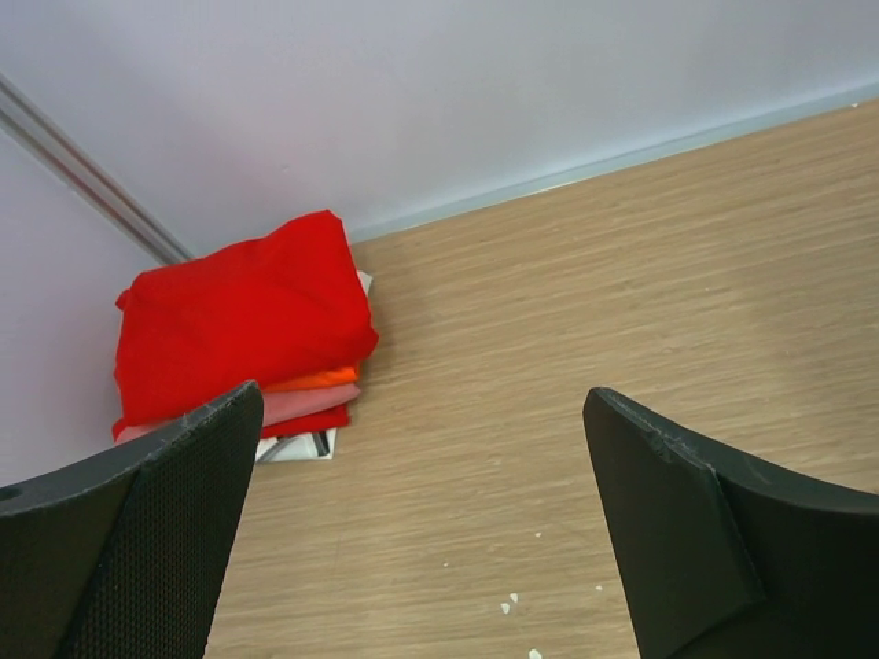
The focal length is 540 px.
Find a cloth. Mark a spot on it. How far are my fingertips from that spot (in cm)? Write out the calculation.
Where the fingertips would meet: at (428, 398), depth ≈ 14.9 cm
Cloth: at (269, 309), depth ≈ 49.2 cm
Forward = object depth − fingertip depth = 49.2 − 14.9 = 34.3 cm
Right of the fingertips ≈ -15.3 cm
Down from the fingertips ≈ -3.9 cm
Total distance = √(forward² + right² + down²) = √(34.3² + (-15.3)² + (-3.9)²) = 37.8 cm
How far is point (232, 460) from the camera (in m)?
0.13
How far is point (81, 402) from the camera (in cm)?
56.0
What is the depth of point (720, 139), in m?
0.60
